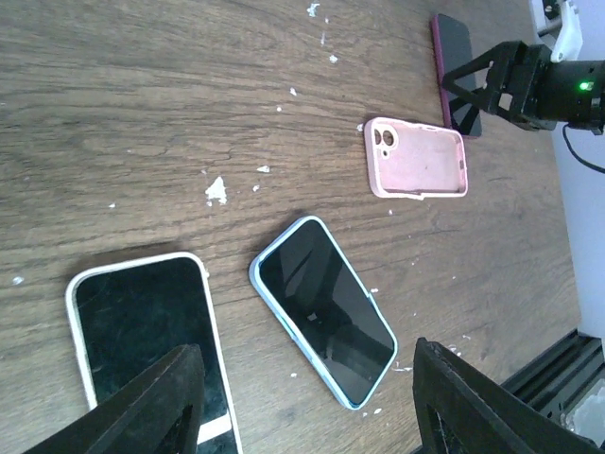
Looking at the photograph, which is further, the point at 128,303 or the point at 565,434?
the point at 128,303

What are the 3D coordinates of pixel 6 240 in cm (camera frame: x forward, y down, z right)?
(18.7, 0.5, -15.3)

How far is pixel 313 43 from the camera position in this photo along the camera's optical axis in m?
0.325

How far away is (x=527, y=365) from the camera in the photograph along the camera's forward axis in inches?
19.34

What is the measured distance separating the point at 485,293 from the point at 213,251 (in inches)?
13.65

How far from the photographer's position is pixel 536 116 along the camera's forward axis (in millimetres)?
375

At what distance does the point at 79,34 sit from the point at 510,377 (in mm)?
552

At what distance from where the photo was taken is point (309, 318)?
27.8 cm

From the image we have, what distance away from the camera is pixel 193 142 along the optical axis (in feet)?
0.823

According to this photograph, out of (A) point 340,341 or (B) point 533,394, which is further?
(B) point 533,394

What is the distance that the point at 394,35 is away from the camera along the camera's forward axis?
1.298 ft

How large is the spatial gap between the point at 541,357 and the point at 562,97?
360 millimetres

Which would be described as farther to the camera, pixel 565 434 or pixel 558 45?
pixel 558 45

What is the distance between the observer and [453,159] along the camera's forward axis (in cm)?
43.1

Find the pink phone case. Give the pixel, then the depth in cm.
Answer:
(417, 159), 39.0 cm

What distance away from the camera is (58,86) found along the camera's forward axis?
20.7 cm

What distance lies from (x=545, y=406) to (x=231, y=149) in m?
0.528

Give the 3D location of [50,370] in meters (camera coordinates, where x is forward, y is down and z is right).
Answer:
(0.191, 0.073, -0.134)
